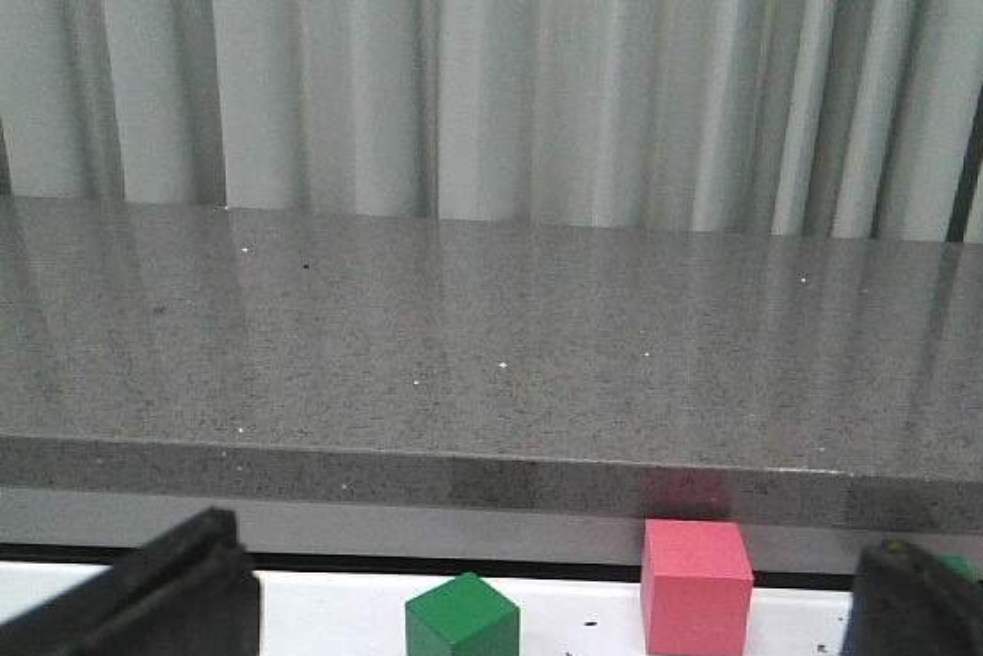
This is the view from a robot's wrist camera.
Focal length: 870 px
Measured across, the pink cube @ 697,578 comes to 6.4 centimetres.
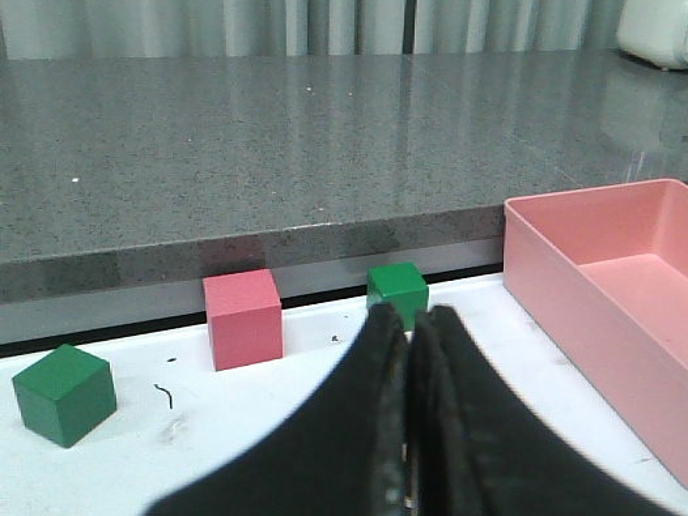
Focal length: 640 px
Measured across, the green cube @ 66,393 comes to 7.4 centimetres.
